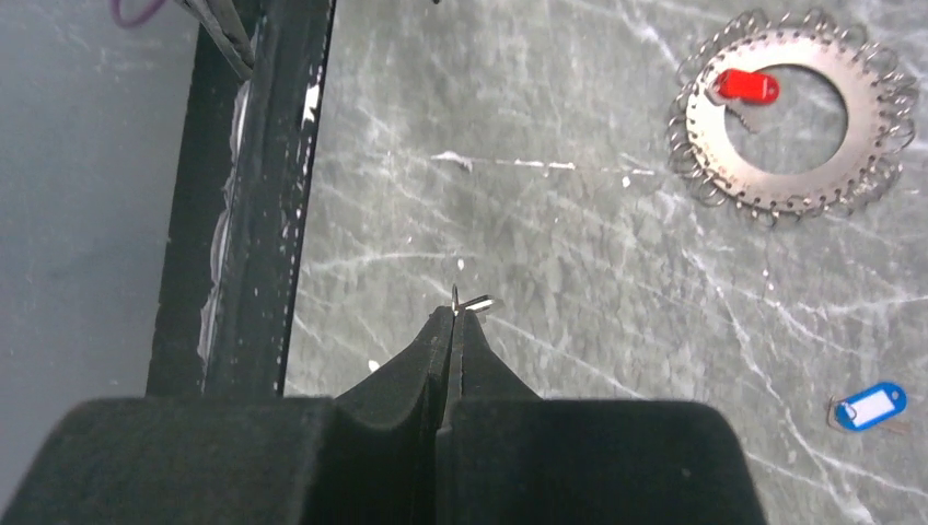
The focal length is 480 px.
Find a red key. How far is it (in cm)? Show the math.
Location: (739, 84)
Endpoints: (716, 82), (778, 91)
Size in the image = √((778 − 716)² + (91 − 82)²) = 63 px
Physical size ≈ 4.9 cm
Distance = focal length × physical size / size in the image = 480 × 4.9 / 63 = 37.3 cm
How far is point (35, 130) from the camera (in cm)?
43.0
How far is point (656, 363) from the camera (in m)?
0.353
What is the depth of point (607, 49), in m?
0.377
